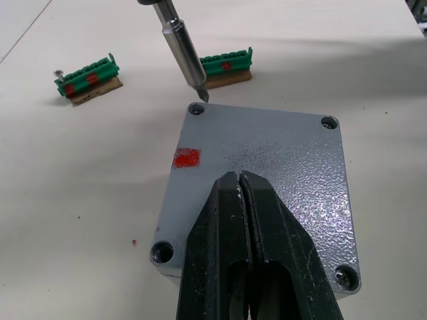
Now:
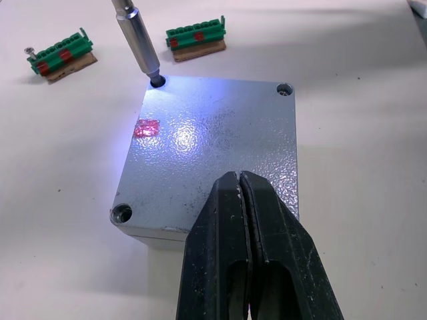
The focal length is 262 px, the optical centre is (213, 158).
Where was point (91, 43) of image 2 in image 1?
[117, 68]
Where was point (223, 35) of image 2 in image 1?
[250, 66]
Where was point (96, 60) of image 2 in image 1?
[121, 84]
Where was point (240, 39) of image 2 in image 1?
[266, 70]
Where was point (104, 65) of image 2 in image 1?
[130, 89]
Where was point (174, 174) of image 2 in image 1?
hidden
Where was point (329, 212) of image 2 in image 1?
[372, 251]
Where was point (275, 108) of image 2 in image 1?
[319, 139]
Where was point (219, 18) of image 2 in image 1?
[246, 49]
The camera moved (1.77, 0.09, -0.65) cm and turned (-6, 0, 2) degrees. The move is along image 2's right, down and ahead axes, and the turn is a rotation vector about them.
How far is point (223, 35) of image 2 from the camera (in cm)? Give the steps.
Same point in image 1: (250, 66)
Lens distortion: small
Without the rotation = (250, 66) rotated by (6, 0, -2) degrees = (248, 33)
Shift in x = 248 - 223 = 25 px
Pixels from centre = 248 - 213 = 35 px
Depth = (focal length * move right - pixels from centre * move ahead) / shift = (262 * 1.77 - 35 * (-0.65)) / 25 = (463.74 - (-22.75)) / 25 = 486.49 / 25 = 19.5 cm
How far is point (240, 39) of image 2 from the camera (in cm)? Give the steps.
Same point in image 1: (266, 70)
Lens distortion: small
Without the rotation = (266, 70) rotated by (6, 0, -2) degrees = (265, 36)
Shift in x = 265 - 240 = 25 px
Pixels from centre = 265 - 213 = 52 px
Depth = (focal length * move right - pixels from centre * move ahead) / shift = (262 * 1.77 - 52 * (-0.65)) / 25 = (463.74 - (-33.8)) / 25 = 497.54 / 25 = 19.9 cm
